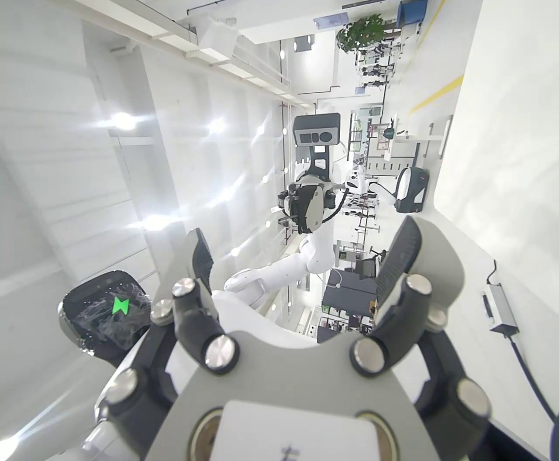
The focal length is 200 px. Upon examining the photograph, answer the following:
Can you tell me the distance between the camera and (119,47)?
304.5 cm

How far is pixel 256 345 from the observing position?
67 mm

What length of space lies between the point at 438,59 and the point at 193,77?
456.5cm

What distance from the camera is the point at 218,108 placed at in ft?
15.92

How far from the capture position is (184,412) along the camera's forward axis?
0.05 meters

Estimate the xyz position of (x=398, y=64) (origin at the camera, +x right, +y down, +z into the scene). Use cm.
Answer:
(273.7, -402.5, 518.9)

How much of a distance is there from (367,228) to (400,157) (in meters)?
3.12

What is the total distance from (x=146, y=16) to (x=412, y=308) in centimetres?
411.0

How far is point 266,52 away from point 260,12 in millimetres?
3164

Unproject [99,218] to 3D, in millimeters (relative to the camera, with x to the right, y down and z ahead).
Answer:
(-2894, 42, 2865)

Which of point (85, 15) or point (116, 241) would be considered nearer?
point (85, 15)

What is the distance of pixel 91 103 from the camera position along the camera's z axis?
2657 mm

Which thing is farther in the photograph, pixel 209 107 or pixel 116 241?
pixel 209 107

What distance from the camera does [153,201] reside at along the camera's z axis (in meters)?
3.69

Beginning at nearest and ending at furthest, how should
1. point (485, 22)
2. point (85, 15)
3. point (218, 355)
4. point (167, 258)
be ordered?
point (218, 355)
point (485, 22)
point (85, 15)
point (167, 258)

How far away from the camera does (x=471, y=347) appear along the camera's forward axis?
4.791 ft

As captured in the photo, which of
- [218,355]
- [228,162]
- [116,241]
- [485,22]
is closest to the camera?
[218,355]

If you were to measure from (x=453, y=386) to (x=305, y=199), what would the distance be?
0.809ft

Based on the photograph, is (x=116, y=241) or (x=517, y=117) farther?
(x=116, y=241)

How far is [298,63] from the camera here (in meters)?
6.41

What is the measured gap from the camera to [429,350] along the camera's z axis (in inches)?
3.06

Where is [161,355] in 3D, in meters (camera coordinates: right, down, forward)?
(-0.054, 0.056, 0.078)

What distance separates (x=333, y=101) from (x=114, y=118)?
607.9 cm
